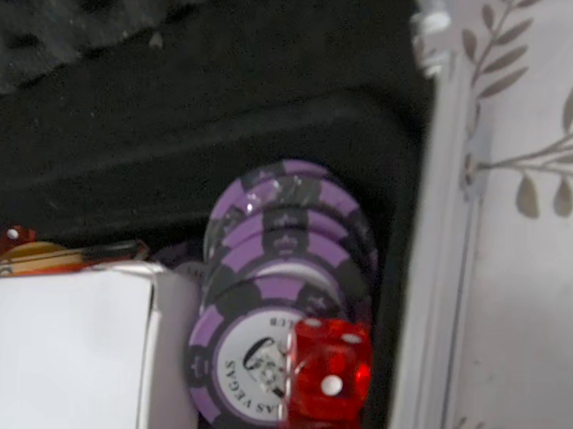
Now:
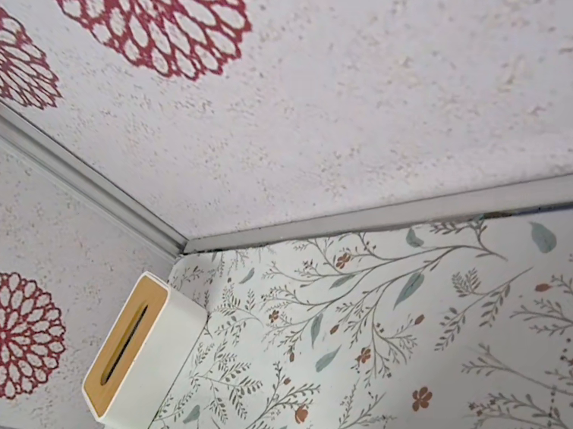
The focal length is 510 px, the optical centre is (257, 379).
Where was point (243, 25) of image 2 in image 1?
out of view
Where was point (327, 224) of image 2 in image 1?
out of view
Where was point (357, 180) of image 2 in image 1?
out of view
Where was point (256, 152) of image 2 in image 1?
out of view
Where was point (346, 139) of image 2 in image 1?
out of view
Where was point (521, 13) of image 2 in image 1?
out of view
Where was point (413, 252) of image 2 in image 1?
out of view
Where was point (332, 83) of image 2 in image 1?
out of view
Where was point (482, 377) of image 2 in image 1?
out of view
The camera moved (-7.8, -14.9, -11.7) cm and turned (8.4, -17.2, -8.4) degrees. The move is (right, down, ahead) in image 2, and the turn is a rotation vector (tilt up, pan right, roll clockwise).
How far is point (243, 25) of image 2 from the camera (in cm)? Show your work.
Match in image 1: out of view, so can't triangulate
Estimated depth ≈ 38.4 cm
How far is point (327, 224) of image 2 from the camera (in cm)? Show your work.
Match in image 1: out of view, so can't triangulate
Estimated depth ≈ 54.0 cm
